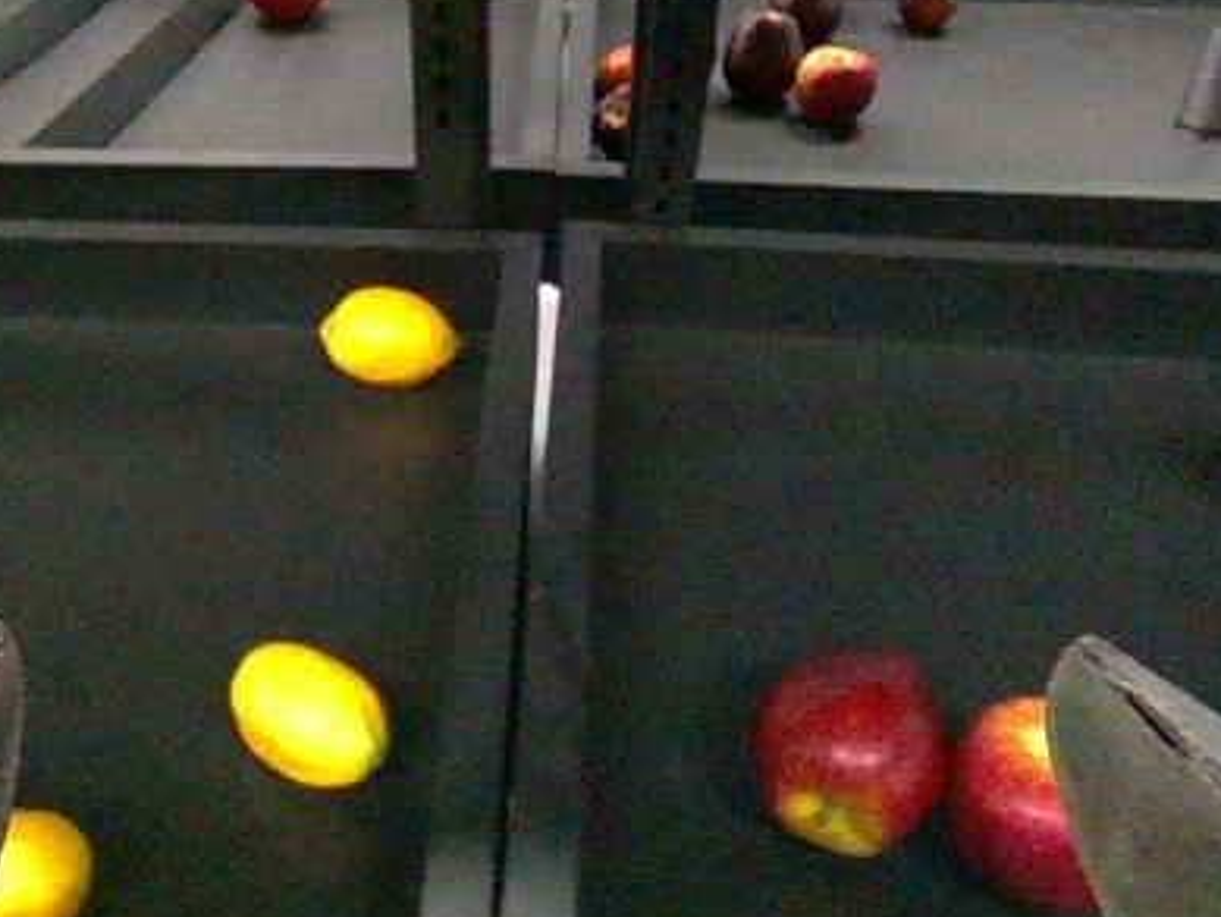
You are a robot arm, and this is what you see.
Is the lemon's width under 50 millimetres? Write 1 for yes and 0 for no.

0

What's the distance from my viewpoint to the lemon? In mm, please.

approx. 550 millimetres

